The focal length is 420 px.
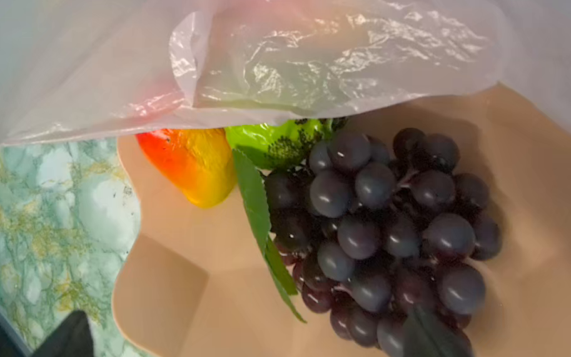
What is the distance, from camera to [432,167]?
202 millimetres

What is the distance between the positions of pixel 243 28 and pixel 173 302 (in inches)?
6.38

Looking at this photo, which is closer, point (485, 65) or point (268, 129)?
point (485, 65)

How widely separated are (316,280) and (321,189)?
51mm

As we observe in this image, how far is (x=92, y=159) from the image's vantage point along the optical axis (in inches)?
14.07

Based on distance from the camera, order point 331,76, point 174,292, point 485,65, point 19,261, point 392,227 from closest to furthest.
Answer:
point 485,65 < point 331,76 < point 392,227 < point 174,292 < point 19,261

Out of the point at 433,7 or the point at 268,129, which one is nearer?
the point at 433,7

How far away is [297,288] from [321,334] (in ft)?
0.11

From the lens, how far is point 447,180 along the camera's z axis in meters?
0.19

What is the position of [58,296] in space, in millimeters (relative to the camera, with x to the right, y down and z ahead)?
(-195, 93, 365)

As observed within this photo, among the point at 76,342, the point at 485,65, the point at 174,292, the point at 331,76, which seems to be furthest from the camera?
the point at 174,292

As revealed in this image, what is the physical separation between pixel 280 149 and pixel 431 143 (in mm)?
69

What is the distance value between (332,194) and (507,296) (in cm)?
8.6

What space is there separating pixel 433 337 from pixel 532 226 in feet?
0.42

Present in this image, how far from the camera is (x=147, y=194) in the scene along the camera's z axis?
0.860ft

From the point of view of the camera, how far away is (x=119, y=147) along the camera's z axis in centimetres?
25.2

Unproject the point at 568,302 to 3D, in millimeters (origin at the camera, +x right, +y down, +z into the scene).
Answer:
(104, 41, 179)

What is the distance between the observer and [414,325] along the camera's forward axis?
0.10 m

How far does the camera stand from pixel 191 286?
0.26 meters

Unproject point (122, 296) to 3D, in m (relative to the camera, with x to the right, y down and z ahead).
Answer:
(-0.093, 0.061, 0.245)

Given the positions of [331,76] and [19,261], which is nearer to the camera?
[331,76]

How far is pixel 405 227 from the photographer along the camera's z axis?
189 mm

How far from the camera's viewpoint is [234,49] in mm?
161
